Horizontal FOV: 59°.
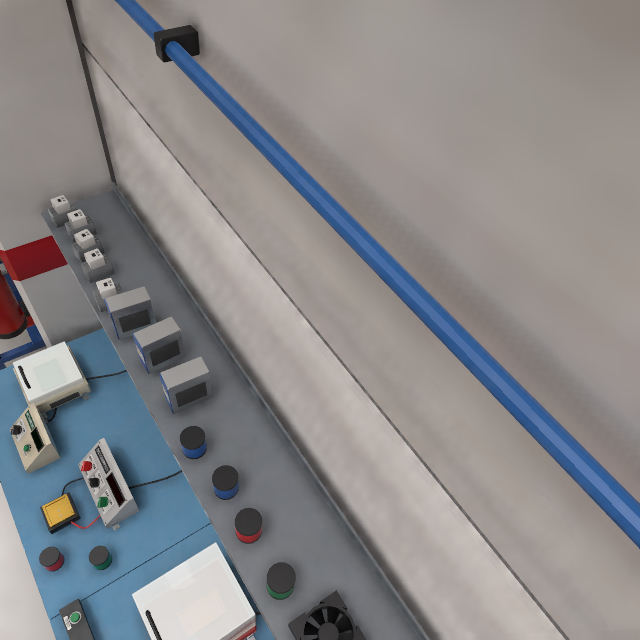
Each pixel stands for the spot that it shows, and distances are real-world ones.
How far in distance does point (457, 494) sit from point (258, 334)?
0.659 meters

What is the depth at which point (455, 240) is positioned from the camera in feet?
2.054

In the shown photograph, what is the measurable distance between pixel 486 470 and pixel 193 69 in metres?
0.753

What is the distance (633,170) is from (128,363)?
1.377 metres

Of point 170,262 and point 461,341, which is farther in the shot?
point 170,262

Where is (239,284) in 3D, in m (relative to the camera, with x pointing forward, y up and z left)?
(1.326, 0.084, 0.190)

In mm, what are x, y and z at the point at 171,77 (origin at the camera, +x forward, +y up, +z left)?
(1153, 498, 305)

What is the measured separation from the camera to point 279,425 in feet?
4.687

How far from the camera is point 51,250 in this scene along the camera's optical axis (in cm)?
204.8

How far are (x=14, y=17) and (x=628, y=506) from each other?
5.750 ft

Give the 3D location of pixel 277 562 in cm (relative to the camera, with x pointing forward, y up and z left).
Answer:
(125.6, -54.3, 9.5)

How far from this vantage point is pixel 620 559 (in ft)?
2.005

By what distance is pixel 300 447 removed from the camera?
56.92 inches

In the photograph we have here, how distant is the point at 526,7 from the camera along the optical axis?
1.459 ft

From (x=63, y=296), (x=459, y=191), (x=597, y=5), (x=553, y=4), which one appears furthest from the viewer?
(x=63, y=296)

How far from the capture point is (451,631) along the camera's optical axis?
109.6 centimetres

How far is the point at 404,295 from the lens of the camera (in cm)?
64.2

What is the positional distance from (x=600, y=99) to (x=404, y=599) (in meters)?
1.141

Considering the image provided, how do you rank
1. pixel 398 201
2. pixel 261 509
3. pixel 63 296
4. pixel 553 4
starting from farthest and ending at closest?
pixel 63 296 → pixel 261 509 → pixel 398 201 → pixel 553 4

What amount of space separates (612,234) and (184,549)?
1.807 meters

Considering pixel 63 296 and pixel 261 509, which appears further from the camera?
pixel 63 296

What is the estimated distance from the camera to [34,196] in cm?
186.6
